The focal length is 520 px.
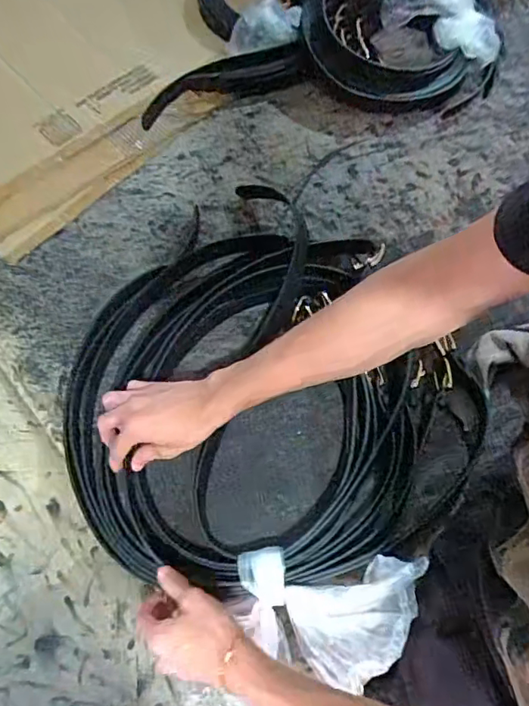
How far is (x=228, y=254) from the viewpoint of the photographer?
727mm

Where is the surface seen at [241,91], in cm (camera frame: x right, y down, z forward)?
(-3.9, -44.7, 89.2)

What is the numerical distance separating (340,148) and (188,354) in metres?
0.440

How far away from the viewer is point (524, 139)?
2.780 feet

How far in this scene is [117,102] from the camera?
88.6cm

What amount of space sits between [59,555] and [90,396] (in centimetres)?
19.1

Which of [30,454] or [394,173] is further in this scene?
[394,173]

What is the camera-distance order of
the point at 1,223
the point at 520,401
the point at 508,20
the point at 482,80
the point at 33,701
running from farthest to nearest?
the point at 508,20
the point at 482,80
the point at 1,223
the point at 520,401
the point at 33,701

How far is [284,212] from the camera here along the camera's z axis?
0.788 meters

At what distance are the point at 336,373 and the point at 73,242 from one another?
0.498 meters

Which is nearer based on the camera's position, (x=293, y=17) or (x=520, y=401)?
(x=520, y=401)

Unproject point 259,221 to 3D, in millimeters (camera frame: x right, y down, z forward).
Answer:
(-8, -198, 786)

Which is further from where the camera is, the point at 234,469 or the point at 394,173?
the point at 394,173

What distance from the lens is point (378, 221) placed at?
0.785m

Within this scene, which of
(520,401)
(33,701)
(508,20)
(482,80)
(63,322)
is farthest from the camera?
(508,20)

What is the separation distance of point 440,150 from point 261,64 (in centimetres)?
34.7

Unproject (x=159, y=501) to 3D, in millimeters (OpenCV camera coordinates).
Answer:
(-121, 172, 597)

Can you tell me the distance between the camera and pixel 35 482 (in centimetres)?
63.4

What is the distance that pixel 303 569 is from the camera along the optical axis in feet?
1.758

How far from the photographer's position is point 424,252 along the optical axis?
396 mm

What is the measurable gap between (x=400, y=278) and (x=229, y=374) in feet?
0.618

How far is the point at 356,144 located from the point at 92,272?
18.57 inches

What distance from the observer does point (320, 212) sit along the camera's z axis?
2.583 feet
